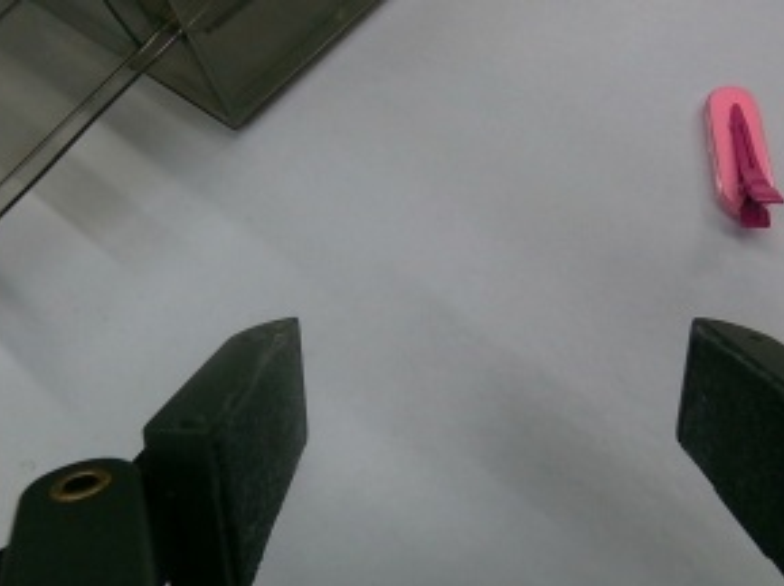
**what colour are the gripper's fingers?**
black or very dark grey

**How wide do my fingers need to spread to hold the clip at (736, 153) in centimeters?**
1.6cm.

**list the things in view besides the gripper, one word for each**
container, clip

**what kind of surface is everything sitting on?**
a plain, smooth whitish-grey surface

